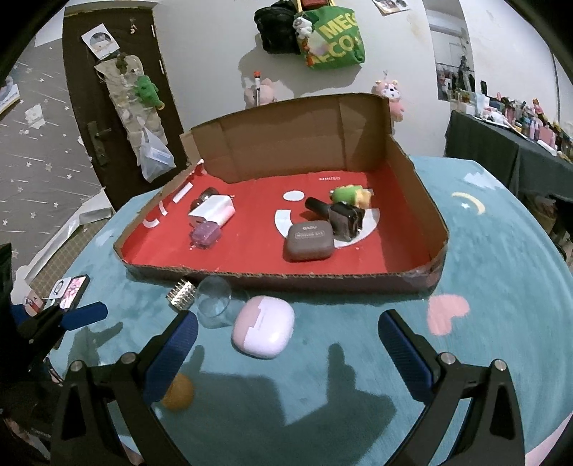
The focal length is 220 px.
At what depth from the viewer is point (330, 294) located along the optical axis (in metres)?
0.19

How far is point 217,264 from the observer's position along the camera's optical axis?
9.69 inches

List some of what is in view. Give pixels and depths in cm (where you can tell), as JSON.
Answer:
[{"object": "clear cup", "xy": [214, 303]}, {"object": "red floor", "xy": [250, 247], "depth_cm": 25.7}, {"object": "phone", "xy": [73, 287]}, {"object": "brown case", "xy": [308, 240], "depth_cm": 21.9}, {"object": "orange ring", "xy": [178, 392]}, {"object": "lilac earbud case", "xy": [263, 327], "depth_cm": 15.5}]

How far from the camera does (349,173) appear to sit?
0.35m

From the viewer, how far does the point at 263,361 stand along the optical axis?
0.16 m

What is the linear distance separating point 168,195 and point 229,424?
0.33 meters

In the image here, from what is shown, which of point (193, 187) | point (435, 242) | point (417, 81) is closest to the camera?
point (435, 242)

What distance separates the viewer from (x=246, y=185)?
1.314ft

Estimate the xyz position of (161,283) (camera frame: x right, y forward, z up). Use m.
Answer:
(-0.161, 0.245, -0.043)

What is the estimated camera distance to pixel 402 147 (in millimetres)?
1141

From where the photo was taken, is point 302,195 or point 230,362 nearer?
point 230,362

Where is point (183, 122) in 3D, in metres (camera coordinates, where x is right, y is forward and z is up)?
(-0.770, 1.305, 0.944)

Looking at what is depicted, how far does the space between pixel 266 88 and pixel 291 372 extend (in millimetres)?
1350

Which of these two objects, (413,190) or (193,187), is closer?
(413,190)

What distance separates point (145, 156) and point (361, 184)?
119.2 cm

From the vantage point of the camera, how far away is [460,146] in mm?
869

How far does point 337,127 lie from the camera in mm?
312

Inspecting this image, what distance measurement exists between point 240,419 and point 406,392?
0.393 ft
